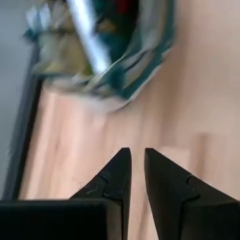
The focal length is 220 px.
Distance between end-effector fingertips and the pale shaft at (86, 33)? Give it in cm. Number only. 13.9
